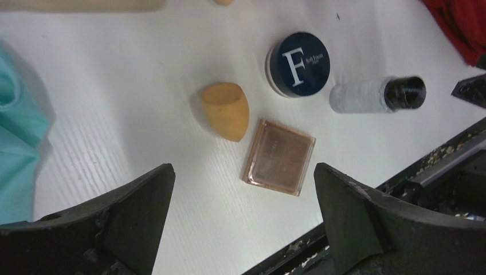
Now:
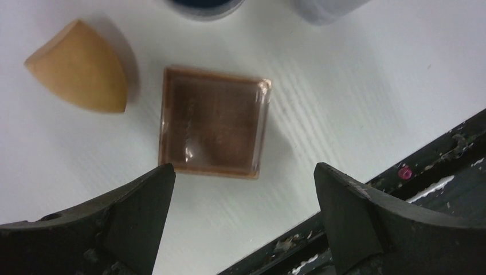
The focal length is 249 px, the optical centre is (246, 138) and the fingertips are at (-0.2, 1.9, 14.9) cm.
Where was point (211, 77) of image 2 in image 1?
[288, 130]
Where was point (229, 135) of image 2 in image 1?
[289, 166]
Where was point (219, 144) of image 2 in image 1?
[284, 171]
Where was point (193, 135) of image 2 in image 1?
[271, 163]
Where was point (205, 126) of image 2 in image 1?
[278, 158]
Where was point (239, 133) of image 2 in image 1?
[294, 166]
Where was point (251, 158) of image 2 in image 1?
[297, 183]
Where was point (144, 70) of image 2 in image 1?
[250, 118]
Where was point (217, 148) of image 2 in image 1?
[282, 173]
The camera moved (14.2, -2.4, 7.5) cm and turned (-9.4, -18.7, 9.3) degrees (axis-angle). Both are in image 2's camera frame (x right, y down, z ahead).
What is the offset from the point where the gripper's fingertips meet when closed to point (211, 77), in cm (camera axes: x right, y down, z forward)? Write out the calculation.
In image 1: (288, 130)
Lens distortion: small
Without the rotation = (288, 130) rotated by (9.4, 18.7, -9.3) degrees = (376, 70)
Parallax in x = 376 - 211 = 165 px
Pixels from centre = 376 - 246 = 130 px
Depth = (focal length * move right - pixels from centre * move ahead) / parallax = (249 * 14.2 - 130 * 7.5) / 165 = (3535.8 - 975) / 165 = 2560.8 / 165 = 15.5 cm
Right of the camera = (x - centre x) * depth / focal length = (211 - 246) * 15.5 / 249 = -2.2 cm
Down from the camera = (y - centre y) * depth / focal length = (77 - 138) * 15.5 / 249 = -3.8 cm
Offset = (right, down, depth) - fingertips = (-2.2, -3.8, 15.5) - (-0.2, 1.9, 14.9) = (-2.0, -5.7, 0.6) cm
Between the fingers? no
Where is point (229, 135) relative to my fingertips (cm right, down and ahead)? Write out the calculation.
In image 1: (289, 166)
Lens distortion: small
Without the rotation = (289, 166) rotated by (9.4, 18.7, -9.3) degrees = (382, 110)
Parallax in x = 382 - 229 = 153 px
Pixels from centre = 382 - 246 = 136 px
Depth = (focal length * move right - pixels from centre * move ahead) / parallax = (249 * 14.2 - 136 * 7.5) / 153 = (3535.8 - 1020) / 153 = 2515.8 / 153 = 16.4 cm
Right of the camera = (x - centre x) * depth / focal length = (229 - 246) * 16.4 / 249 = -1.1 cm
Down from the camera = (y - centre y) * depth / focal length = (135 - 138) * 16.4 / 249 = -0.2 cm
Offset = (right, down, depth) - fingertips = (-1.1, -0.2, 16.4) - (-0.2, 1.9, 14.9) = (-0.9, -2.1, 1.5) cm
Between the fingers? no
